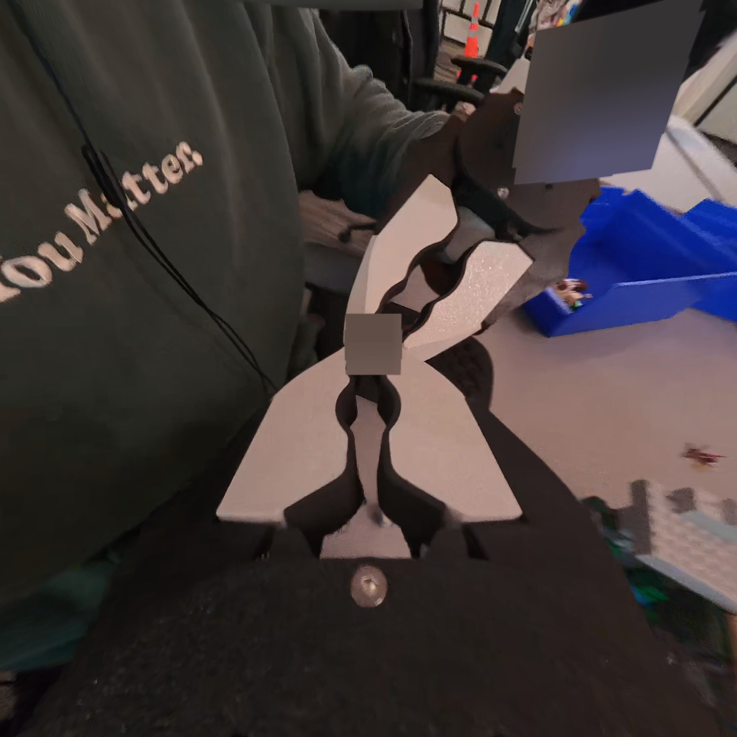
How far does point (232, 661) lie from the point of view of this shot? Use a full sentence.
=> Point (232, 661) has a depth from the camera of 42 millimeters.
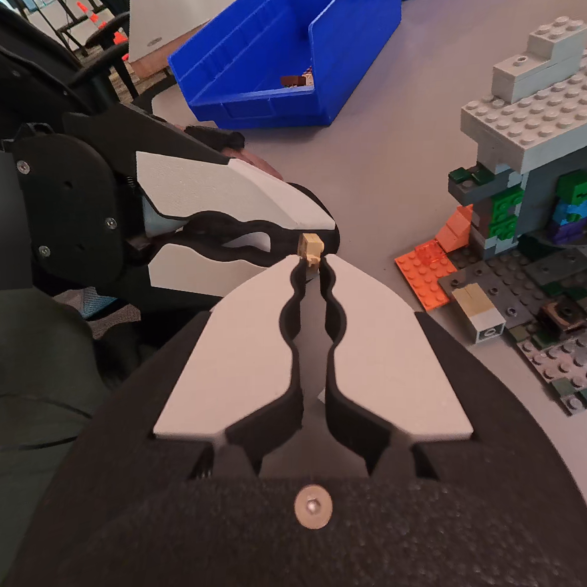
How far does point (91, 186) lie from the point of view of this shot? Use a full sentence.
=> Point (91, 186) has a depth from the camera of 148 millimeters.
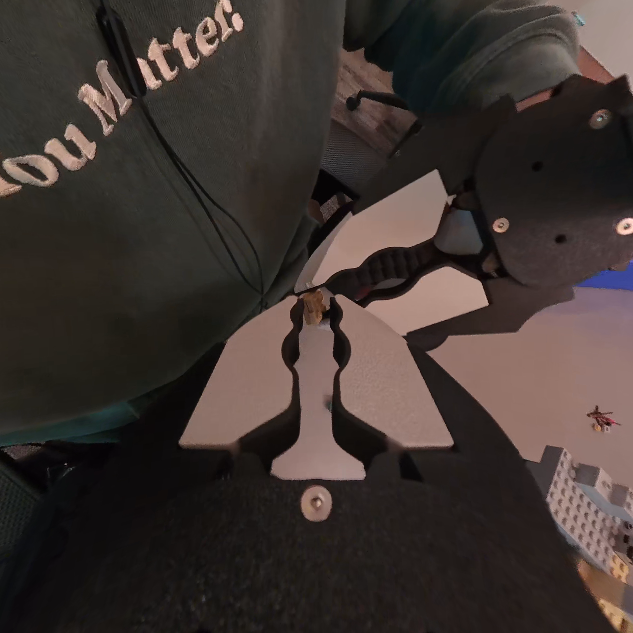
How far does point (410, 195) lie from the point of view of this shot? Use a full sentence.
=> Point (410, 195) has a depth from the camera of 119 millimeters.
